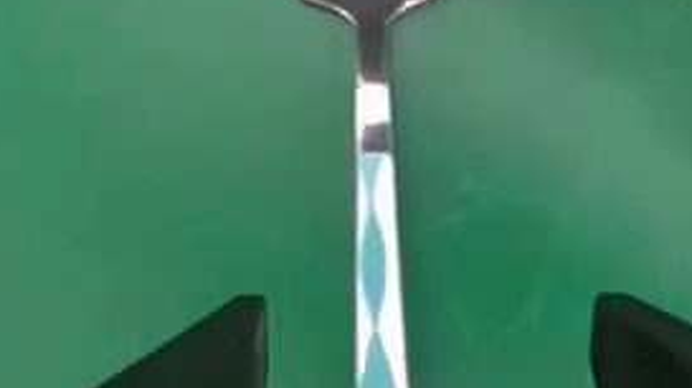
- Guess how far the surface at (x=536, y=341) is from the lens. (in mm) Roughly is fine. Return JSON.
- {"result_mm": 173}
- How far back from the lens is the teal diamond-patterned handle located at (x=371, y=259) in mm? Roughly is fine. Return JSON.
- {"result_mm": 165}
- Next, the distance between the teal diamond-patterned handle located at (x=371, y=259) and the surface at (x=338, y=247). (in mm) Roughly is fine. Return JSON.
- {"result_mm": 12}
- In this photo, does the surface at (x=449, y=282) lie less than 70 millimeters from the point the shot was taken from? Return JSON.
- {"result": false}
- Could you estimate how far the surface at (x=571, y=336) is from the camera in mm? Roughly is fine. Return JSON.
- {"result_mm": 172}
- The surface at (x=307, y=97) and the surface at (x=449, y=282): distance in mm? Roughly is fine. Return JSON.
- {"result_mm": 49}
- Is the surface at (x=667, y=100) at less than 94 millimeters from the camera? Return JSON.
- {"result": false}
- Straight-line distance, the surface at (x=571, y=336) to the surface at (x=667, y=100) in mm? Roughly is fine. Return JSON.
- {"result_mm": 52}
